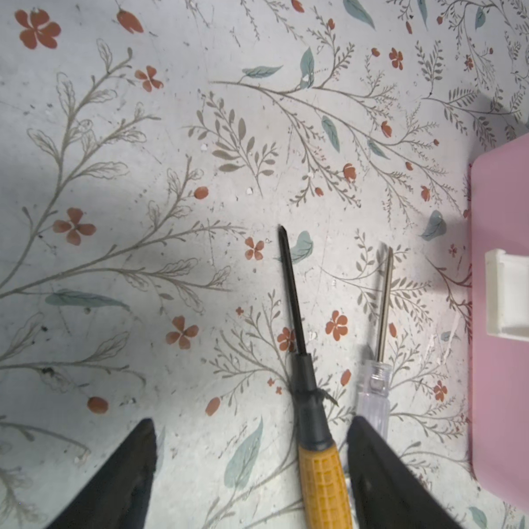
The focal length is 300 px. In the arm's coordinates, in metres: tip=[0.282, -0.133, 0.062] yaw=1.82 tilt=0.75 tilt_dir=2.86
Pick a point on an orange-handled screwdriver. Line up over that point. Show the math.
Orange-handled screwdriver: pixel (325, 504)
Spot straight below the gripper: (201, 398)
Gap right in the picture ≈ 0.058 m
Gap up in the picture ≈ -0.048 m
Picture right, in the arm's axes = (cos(yaw), sin(yaw)) = (cos(1.82), sin(1.82)) = (-0.247, 0.969)
Picture up, in the arm's axes = (-sin(yaw), cos(yaw)) = (-0.969, -0.247)
Move = gap right × picture right + gap up × picture up = 0.058 × (-0.247, 0.969) + (-0.048) × (-0.969, -0.247) = (0.032, 0.068) m
New position = tip + move = (0.282, -0.133) + (0.032, 0.068) = (0.314, -0.065) m
Distance to move = √(0.032² + 0.068²) = 0.075 m
Already lined up (within 0.02 m)? 0.075 ≥ 0.02, so no
